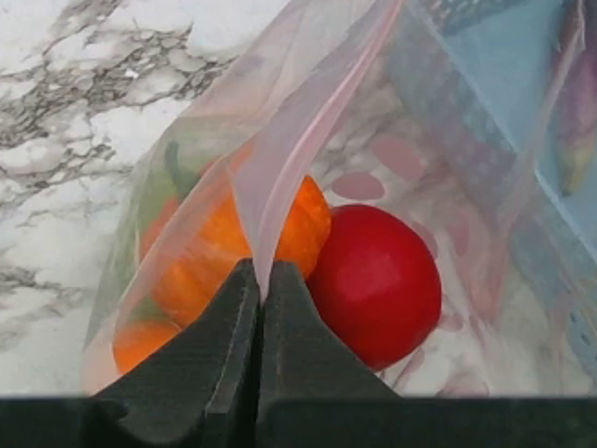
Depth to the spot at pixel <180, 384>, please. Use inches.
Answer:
3.3 in
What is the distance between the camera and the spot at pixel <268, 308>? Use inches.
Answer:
4.6 in
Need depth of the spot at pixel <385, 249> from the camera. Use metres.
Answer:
0.318 m
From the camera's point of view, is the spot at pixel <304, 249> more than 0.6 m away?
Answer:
No
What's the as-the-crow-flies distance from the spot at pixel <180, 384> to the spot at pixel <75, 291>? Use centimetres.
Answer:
34.5 cm
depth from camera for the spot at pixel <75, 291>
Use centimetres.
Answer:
41.0 cm
